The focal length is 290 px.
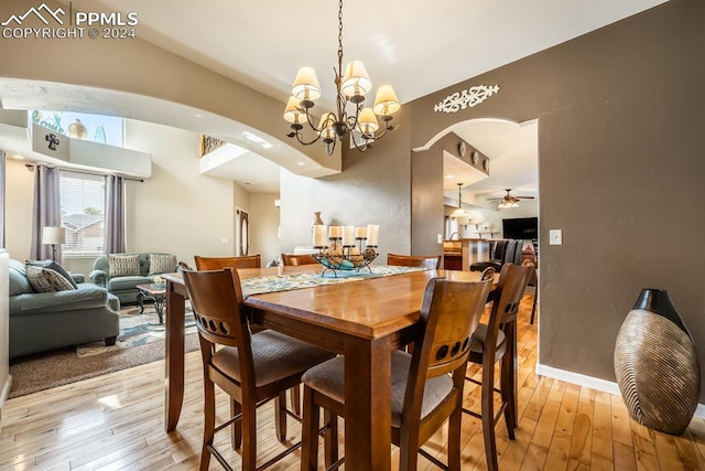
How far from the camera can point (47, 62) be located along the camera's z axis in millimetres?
1919

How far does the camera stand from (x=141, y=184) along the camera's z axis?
5.95 m

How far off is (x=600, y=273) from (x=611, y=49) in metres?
1.59

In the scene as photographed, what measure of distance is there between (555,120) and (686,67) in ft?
2.26

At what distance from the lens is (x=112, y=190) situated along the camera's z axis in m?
5.54

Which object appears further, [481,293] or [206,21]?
[206,21]

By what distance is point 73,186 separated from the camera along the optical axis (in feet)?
17.4

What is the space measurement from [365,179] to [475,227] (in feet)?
22.9

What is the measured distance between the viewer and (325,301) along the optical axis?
1008mm

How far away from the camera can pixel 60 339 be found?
8.63ft

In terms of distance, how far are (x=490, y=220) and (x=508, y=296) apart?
31.3ft

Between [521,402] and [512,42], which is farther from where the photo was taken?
[512,42]

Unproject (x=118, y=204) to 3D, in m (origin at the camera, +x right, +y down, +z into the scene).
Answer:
(-4.50, -0.59, 5.58)

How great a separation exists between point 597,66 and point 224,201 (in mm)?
6894

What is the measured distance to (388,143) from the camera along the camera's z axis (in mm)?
3467

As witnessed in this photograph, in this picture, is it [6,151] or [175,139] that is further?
[175,139]

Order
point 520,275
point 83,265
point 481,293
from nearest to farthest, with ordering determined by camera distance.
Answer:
point 481,293, point 520,275, point 83,265

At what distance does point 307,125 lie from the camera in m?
3.67

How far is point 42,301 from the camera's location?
99.5 inches

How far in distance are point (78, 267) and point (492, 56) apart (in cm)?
722

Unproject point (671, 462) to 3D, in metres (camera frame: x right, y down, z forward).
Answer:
(1.52, 1.08, 1.38)

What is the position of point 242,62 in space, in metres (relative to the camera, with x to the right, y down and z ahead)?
(-0.97, -1.53, 2.57)

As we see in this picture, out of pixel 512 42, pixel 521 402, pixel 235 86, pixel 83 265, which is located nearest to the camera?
pixel 521 402
